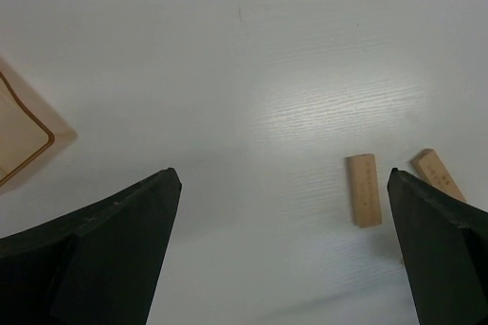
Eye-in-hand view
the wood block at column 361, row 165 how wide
Something like 1.1 in.

